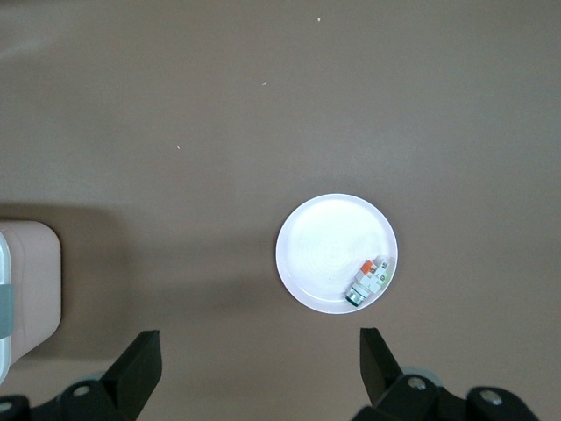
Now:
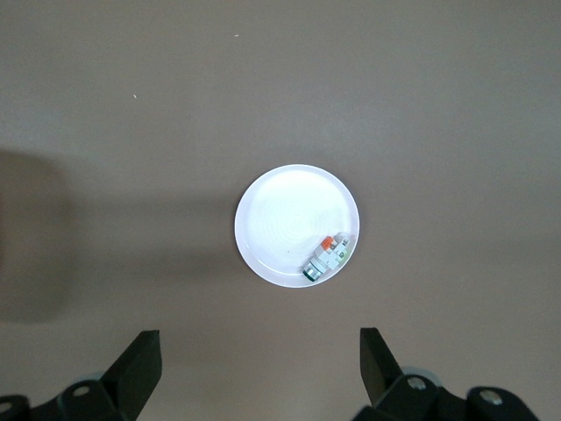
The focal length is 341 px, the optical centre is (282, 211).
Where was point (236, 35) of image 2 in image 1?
[263, 84]
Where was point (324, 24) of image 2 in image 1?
[343, 63]
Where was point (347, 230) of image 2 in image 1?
[385, 253]
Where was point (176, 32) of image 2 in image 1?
[210, 88]
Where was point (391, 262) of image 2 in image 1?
[434, 282]
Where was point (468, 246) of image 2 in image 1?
[513, 259]
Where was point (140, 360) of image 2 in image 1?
on the gripper
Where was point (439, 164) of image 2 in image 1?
[471, 180]
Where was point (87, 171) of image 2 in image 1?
[140, 218]
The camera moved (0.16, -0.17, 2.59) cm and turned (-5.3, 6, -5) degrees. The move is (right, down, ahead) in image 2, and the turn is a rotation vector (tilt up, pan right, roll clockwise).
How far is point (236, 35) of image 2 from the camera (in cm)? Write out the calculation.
Match in image 1: (263, 84)
Lens distortion: small
Corrected for the turn = (263, 84) rotated by (5.3, -6, 5) degrees = (239, 42)
Parallax in y = 42 − 35 = 7 px, too small to triangulate
Depth by eye ≈ 47.3 cm
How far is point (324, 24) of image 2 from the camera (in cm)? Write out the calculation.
Match in image 1: (343, 63)
Lens distortion: small
Corrected for the turn = (343, 63) rotated by (5.3, -6, 5) degrees = (323, 31)
Parallax in y = 31 − 24 = 7 px, too small to triangulate
Depth by eye ≈ 47.7 cm
